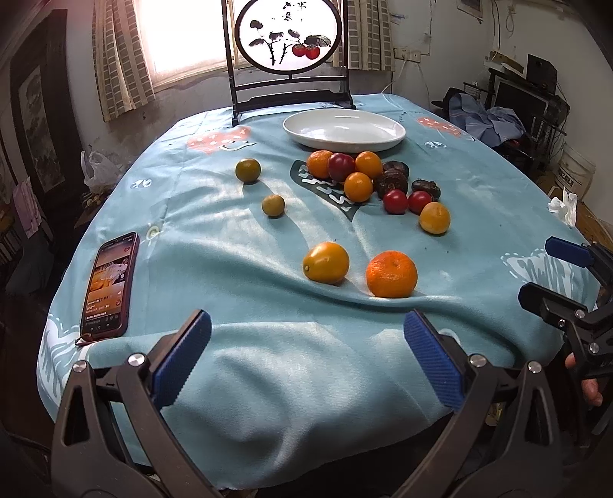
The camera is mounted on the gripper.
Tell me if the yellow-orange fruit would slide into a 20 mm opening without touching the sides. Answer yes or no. no
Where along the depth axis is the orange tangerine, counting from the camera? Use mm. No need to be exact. 178
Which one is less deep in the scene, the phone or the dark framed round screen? phone
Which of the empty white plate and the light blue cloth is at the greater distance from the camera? empty white plate
